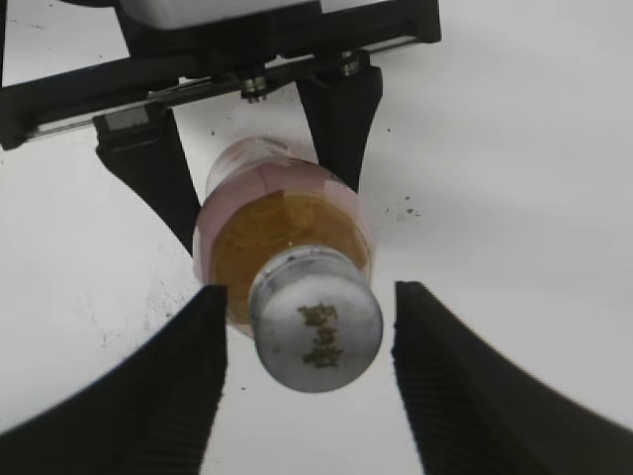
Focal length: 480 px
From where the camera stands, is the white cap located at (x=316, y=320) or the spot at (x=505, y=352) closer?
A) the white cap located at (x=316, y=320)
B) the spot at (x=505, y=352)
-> A
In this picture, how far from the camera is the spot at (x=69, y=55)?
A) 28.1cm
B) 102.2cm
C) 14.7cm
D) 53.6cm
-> A
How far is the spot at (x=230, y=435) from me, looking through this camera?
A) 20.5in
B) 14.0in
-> B
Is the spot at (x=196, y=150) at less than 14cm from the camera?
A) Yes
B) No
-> B
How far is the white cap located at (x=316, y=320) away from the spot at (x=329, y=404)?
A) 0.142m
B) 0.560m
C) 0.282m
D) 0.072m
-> C
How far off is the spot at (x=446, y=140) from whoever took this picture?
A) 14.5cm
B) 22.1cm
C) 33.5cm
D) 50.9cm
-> C
